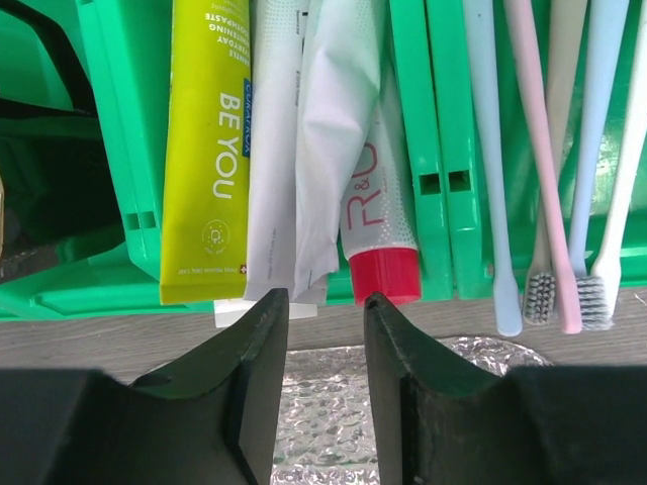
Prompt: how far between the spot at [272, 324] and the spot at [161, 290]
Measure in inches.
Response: 2.6 in

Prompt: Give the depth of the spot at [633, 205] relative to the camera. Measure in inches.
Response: 7.7 in

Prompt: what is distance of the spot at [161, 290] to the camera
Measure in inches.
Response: 6.3 in

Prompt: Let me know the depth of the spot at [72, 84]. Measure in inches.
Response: 8.3 in

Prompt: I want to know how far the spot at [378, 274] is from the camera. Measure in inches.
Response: 6.5 in

